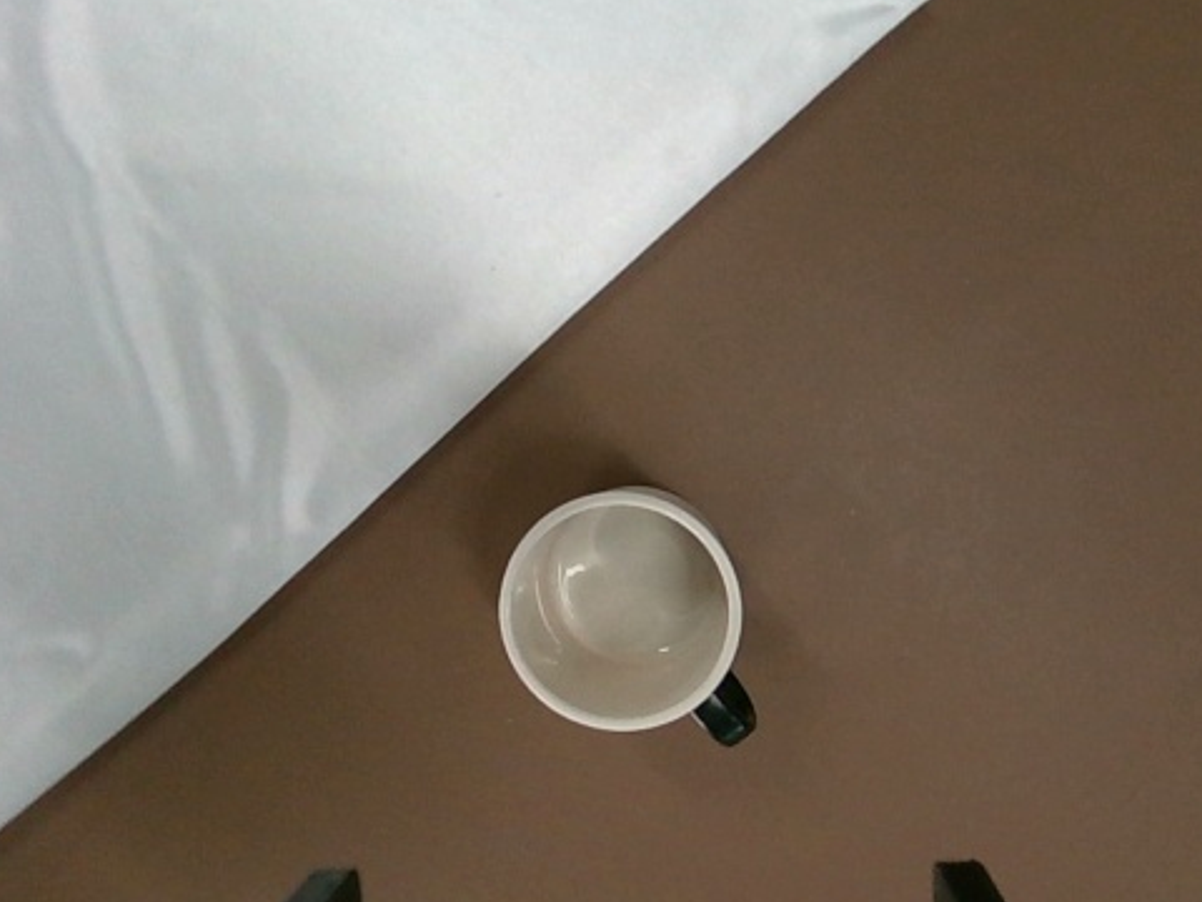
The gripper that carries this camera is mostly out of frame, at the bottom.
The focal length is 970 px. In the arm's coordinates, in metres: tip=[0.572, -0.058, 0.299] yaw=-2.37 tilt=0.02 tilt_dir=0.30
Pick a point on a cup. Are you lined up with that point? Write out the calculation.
Cup: at (622, 597)
Spot straight below the gripper: (694, 581)
Error right in the image ~ -0.035 m
Error up in the image ~ -0.008 m
Image right, in the arm's axes = (cos(yaw), sin(yaw)) = (cos(-2.37), sin(-2.37)) = (-0.717, -0.697)
Image up, in the arm's axes = (-sin(yaw), cos(yaw)) = (0.697, -0.717)
Move = error right * image right + error up * image up = -0.035 * (-0.717, -0.697) + (-0.008) * (0.697, -0.717) = (0.020, 0.030) m
Goal = tip + move = (0.572, -0.058) + (0.020, 0.030) = (0.592, -0.028) m
Distance to move = sqrt(0.020**2 + 0.030**2) = 0.036 m
Lined up (within 0.02 m)? 0.036 >= 0.02, so no
